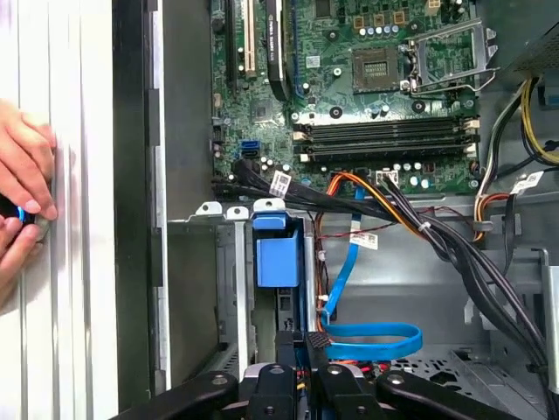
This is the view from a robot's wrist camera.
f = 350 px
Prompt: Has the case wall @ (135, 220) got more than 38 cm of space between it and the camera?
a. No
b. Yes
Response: a

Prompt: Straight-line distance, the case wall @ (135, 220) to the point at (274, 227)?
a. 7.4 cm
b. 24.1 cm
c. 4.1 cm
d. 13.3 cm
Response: a

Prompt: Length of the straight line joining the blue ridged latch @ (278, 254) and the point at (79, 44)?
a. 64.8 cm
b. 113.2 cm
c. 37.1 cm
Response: c

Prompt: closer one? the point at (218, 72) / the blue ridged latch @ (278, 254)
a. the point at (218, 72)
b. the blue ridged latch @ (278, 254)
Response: b

